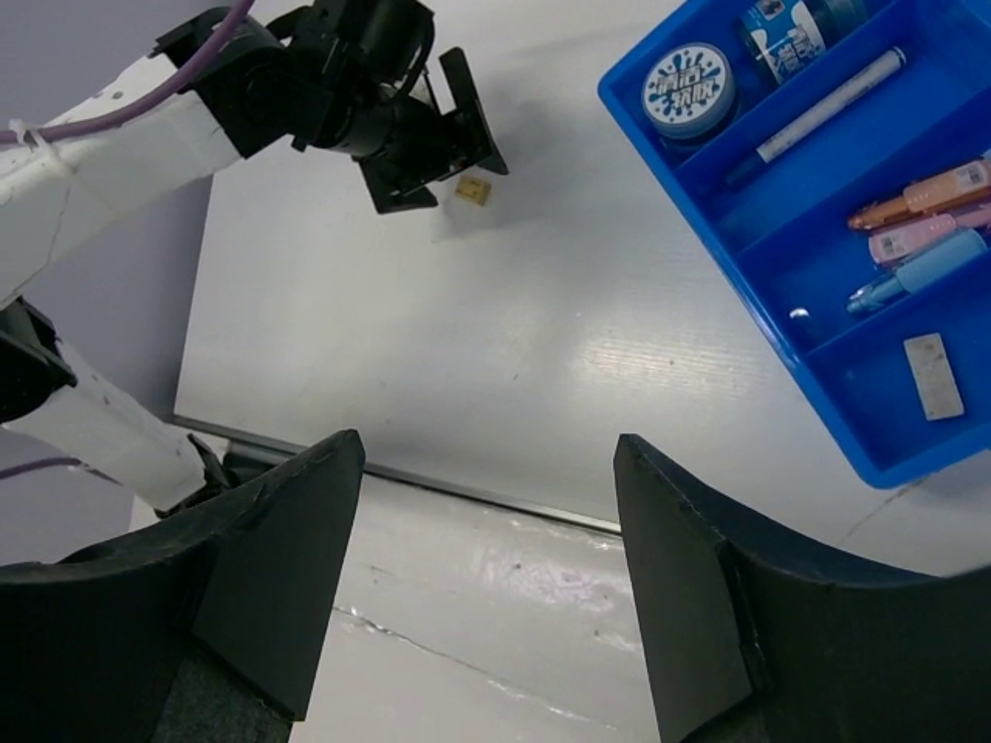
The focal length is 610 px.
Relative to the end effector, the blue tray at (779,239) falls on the right.
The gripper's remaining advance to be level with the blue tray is 25.3 cm.
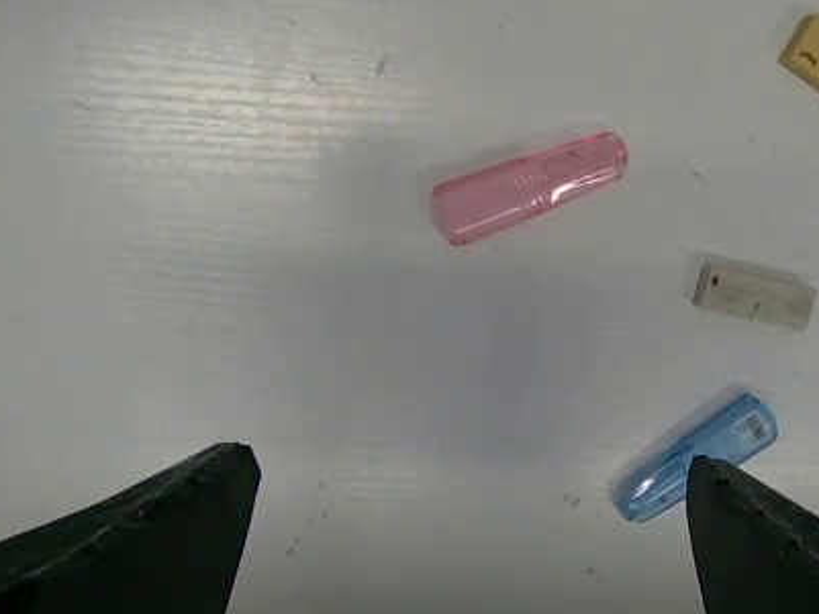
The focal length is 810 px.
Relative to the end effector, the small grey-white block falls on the right.
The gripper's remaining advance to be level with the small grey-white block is 17.8 cm.
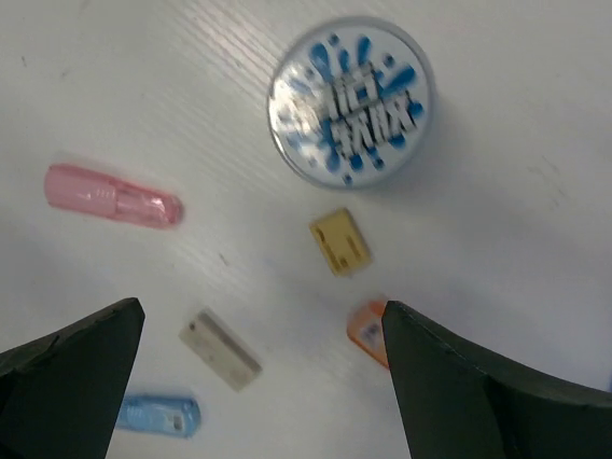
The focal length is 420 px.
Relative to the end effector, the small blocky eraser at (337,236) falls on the right.
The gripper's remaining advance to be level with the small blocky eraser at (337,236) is 7.6 cm.
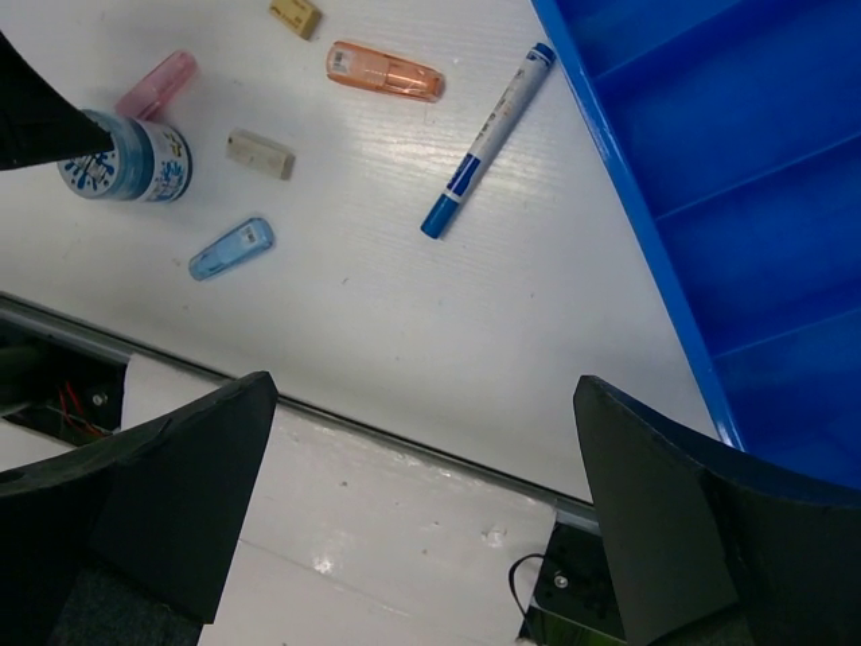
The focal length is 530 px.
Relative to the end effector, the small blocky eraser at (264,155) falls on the left.
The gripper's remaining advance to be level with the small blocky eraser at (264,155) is 27.4 cm.
